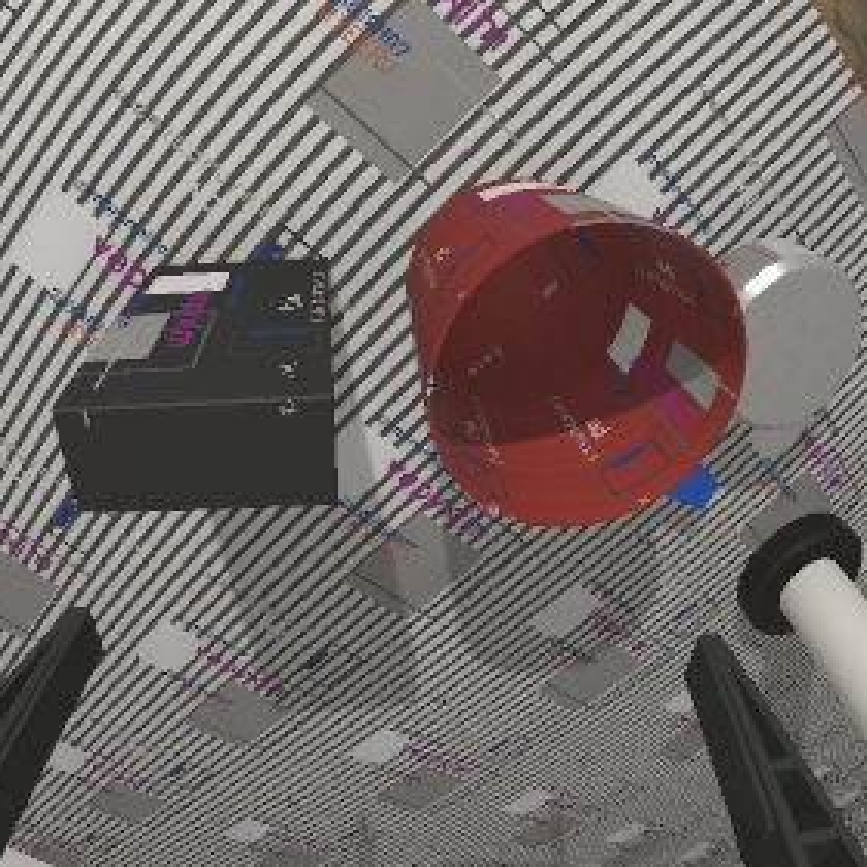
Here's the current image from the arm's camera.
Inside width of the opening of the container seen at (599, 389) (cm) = 9.7 centimetres
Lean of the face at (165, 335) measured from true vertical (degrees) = 0 degrees
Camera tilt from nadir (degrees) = 32 degrees
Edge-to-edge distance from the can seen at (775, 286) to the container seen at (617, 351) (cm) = 3.5 centimetres
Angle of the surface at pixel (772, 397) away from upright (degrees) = 90 degrees
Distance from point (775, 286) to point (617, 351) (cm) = 7.3 centimetres
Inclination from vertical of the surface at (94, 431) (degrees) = 90 degrees
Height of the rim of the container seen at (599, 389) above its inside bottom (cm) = 9.5 centimetres
